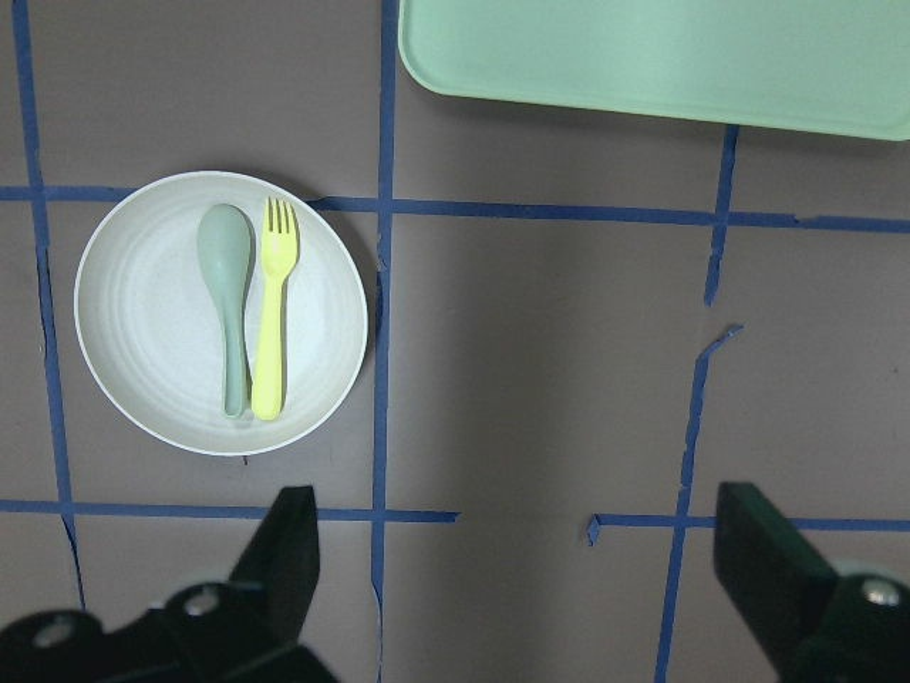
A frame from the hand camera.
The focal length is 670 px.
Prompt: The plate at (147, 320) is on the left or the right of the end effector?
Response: Left

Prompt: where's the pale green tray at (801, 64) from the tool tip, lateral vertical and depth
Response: 8.1 in right, then 6.3 in up, then 13.0 in forward

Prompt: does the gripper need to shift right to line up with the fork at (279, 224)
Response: No

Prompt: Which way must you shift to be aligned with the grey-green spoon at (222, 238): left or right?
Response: Left

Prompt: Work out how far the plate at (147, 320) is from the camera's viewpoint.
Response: 18.6 in

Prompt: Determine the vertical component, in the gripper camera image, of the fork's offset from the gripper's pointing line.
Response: 2.1 in up

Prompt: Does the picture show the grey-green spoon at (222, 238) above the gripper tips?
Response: Yes

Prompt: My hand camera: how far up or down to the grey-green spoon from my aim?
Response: 1.8 in up

